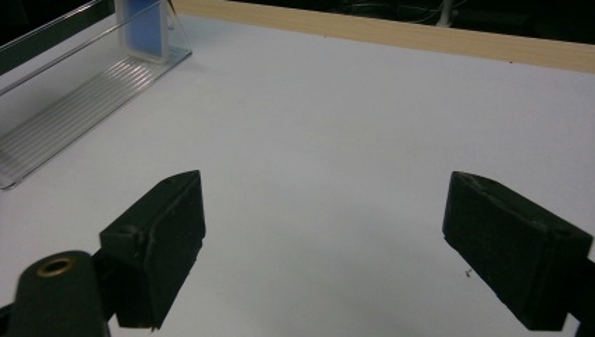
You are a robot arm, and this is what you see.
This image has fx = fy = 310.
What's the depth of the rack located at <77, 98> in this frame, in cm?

Somewhere near 36.1 cm.

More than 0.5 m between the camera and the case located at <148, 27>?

no

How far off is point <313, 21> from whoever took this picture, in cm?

I'd estimate 44.3 cm.

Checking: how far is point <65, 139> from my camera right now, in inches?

Somewhere near 12.4 in.

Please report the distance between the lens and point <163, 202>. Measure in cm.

Point <163, 202> sits about 7.4 cm away.

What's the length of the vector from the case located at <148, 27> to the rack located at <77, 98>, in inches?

Roughly 4.7 in in a straight line.

